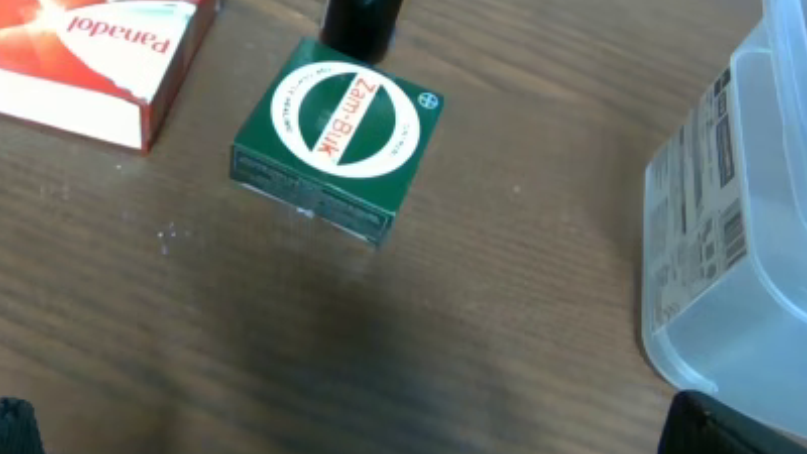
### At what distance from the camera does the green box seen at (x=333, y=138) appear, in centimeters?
23.6cm.

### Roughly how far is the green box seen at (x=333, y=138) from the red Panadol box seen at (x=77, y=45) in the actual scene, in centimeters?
9.7cm.

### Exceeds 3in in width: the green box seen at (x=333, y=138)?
No.

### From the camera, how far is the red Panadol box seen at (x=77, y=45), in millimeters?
234mm.

